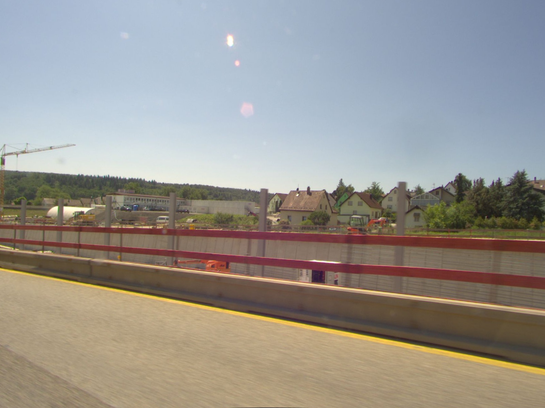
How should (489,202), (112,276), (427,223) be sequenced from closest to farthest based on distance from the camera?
(112,276) < (427,223) < (489,202)

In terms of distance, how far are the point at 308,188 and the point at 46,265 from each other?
68774mm

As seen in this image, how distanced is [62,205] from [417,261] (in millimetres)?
27705

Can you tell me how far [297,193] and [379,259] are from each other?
47.2 m

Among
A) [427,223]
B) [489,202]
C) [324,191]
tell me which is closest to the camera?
[427,223]

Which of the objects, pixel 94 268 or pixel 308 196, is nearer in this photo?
pixel 94 268

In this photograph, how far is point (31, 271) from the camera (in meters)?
8.80

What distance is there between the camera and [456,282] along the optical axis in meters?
27.6

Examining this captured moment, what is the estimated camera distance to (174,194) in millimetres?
15326

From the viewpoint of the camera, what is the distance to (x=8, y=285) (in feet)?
22.9

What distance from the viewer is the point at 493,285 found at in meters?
26.3

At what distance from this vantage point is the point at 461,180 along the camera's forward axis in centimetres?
8009

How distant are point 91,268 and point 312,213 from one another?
59049 mm

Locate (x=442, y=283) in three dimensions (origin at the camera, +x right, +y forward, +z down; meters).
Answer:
(14.28, 28.12, 6.40)

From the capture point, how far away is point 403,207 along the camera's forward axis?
10.1 meters

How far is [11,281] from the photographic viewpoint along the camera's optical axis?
7444 mm

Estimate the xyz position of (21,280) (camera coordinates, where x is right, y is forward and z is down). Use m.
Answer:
(-5.77, 7.57, 1.70)

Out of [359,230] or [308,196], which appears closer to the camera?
[359,230]

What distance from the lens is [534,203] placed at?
2258 inches

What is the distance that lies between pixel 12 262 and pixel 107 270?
4439 millimetres

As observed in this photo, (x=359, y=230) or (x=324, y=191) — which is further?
(x=324, y=191)

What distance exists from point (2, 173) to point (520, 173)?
7355 centimetres

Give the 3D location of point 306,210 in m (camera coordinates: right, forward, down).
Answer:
(7.15, 71.46, 1.28)
